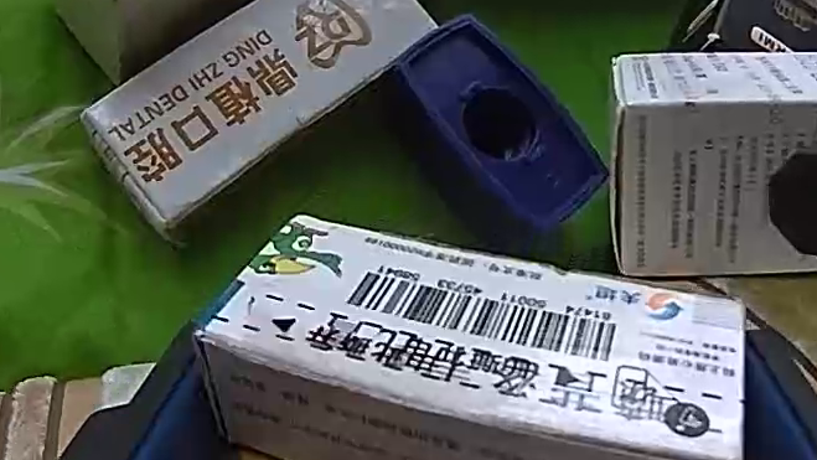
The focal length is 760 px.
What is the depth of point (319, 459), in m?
0.10
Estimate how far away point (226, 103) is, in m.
0.15
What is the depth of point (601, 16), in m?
0.22
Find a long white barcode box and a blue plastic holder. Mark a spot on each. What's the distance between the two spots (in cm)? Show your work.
Long white barcode box: pixel (520, 396), depth ≈ 9.0 cm
Blue plastic holder: pixel (499, 143), depth ≈ 16.7 cm
Difference across the image ≈ 3.0 cm
Depth difference = 16.7 − 9.0 = 7.7 cm
Distance = √(difference across the image² + depth difference²) = √(3.0² + 7.7²) = 8.3 cm
